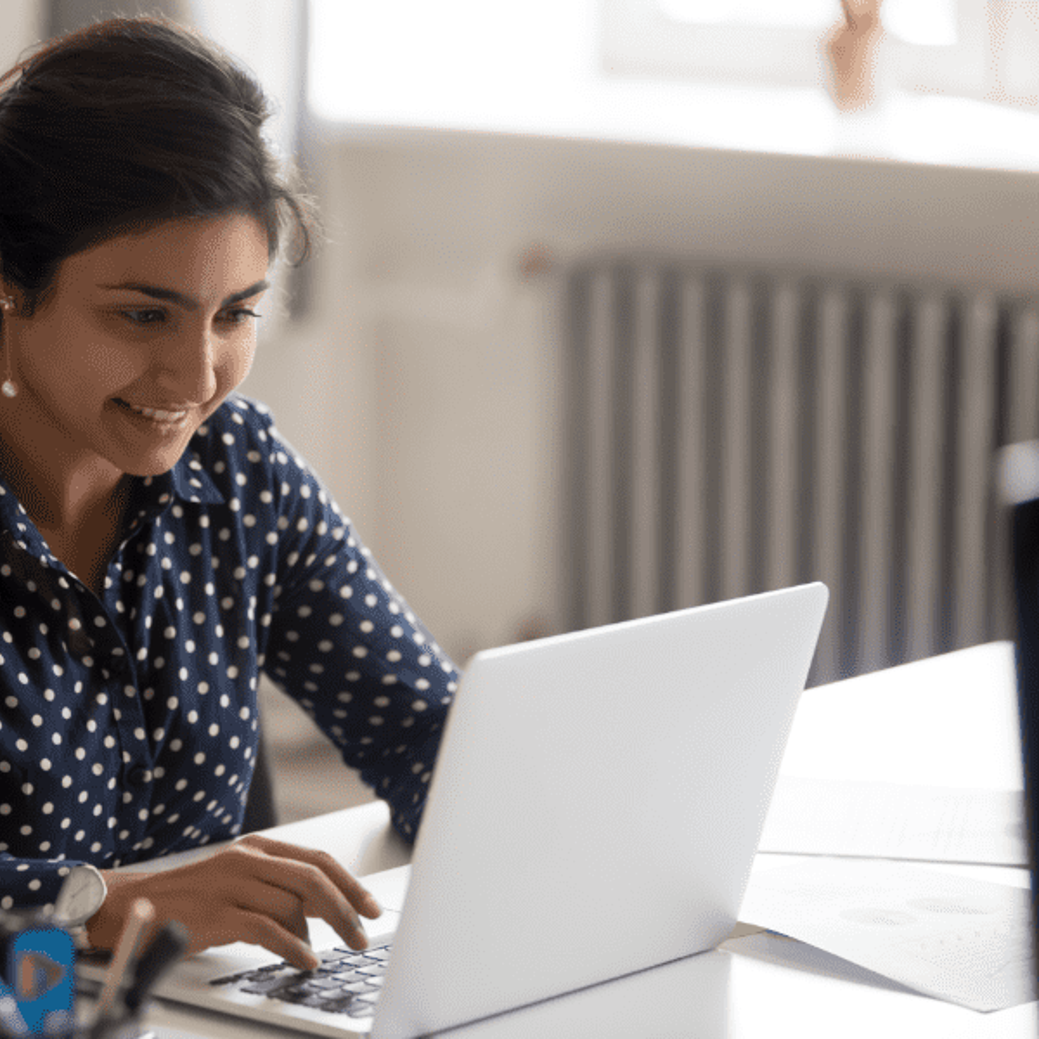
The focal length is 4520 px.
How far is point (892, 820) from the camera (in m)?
2.422
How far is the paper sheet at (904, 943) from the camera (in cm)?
225.9
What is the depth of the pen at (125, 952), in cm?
190.5
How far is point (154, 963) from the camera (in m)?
1.867
